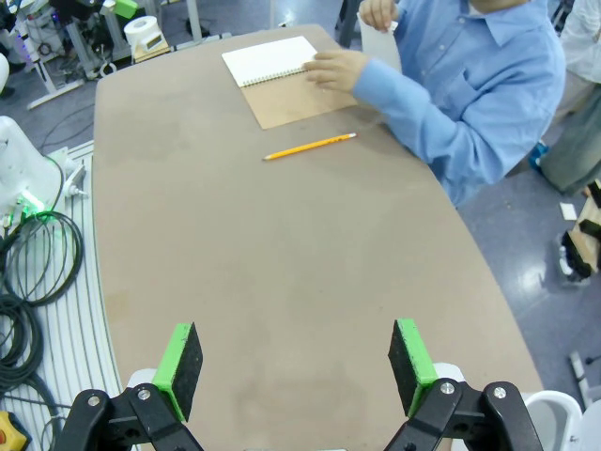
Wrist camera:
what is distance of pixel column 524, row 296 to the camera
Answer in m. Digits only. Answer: 1.43
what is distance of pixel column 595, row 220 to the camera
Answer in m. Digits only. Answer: 1.63
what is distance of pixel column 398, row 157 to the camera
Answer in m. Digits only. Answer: 0.60
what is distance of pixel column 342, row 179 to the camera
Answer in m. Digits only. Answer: 0.57
